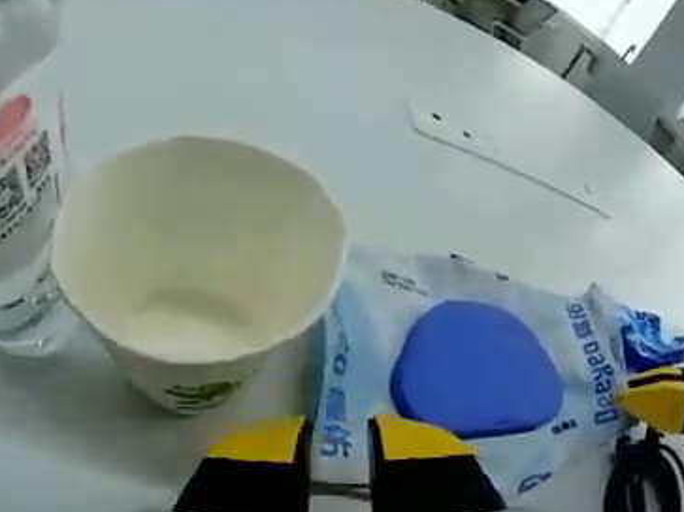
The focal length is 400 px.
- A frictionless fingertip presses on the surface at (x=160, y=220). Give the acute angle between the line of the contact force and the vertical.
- about 85°
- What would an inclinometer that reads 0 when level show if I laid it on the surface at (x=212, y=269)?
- about 89°
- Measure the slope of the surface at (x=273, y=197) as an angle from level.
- about 60°
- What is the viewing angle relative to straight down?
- about 43°
